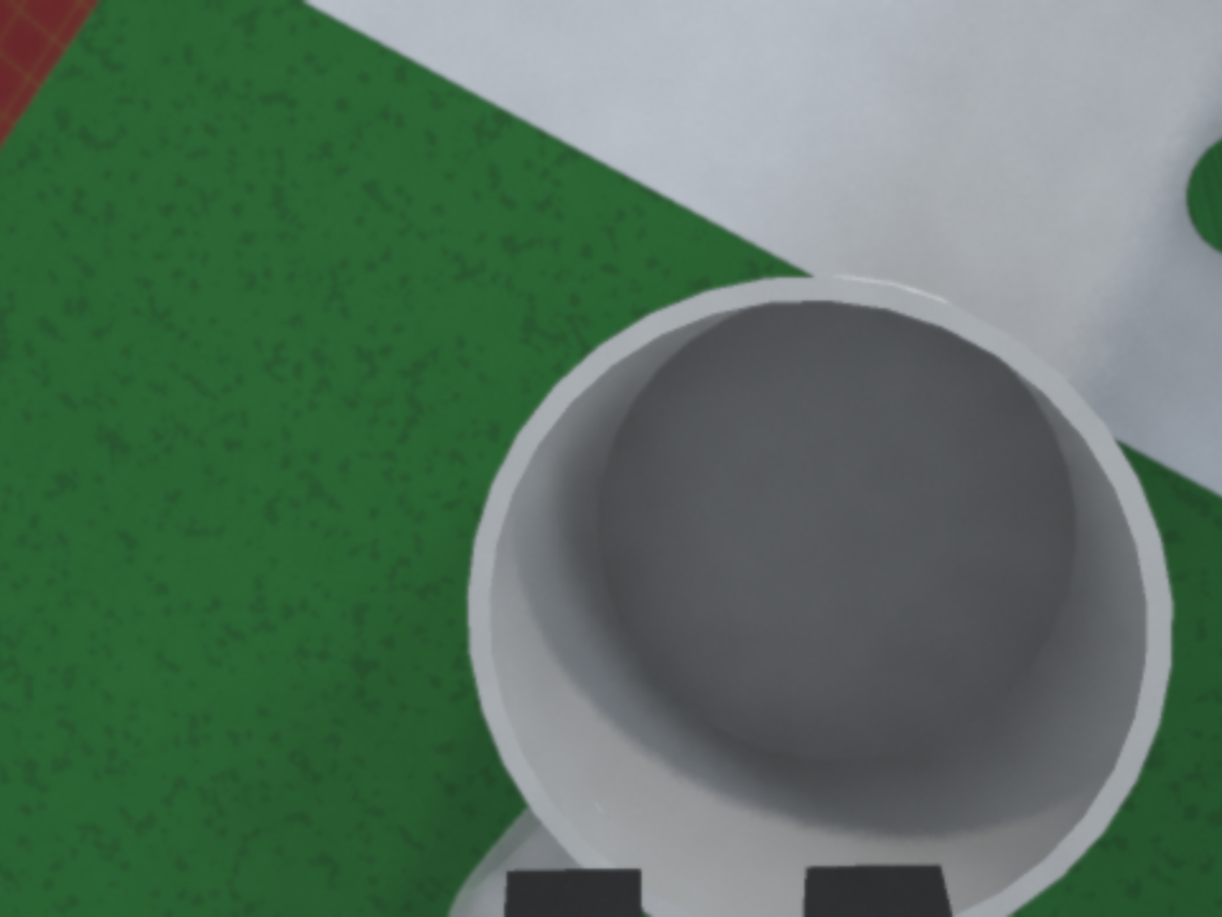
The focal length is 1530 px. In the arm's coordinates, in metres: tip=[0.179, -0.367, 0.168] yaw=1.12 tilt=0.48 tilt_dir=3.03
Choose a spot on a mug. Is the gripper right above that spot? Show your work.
Mug: pixel (815, 607)
Where the gripper would land: (811, 575)
Gap right in the picture: about 0.001 m
Gap up in the picture: about -0.006 m
Picture right, in the arm's axes = (cos(yaw), sin(yaw)) = (cos(1.12), sin(1.12)) = (0.436, 0.900)
Picture up, in the arm's axes = (-sin(yaw), cos(yaw)) = (-0.900, 0.436)
Move = gap right * picture right + gap up * picture up = 0.001 * (0.436, 0.900) + (-0.006) * (-0.900, 0.436) = (0.006, -0.002) m
New position = tip + move = (0.179, -0.367) + (0.006, -0.002) = (0.185, -0.369) m
Length of the move = sqrt(0.006^2 + (-0.002)^2) = 0.006 m
Lined up (within 0.02 m)? 0.006 < 0.02, so yes
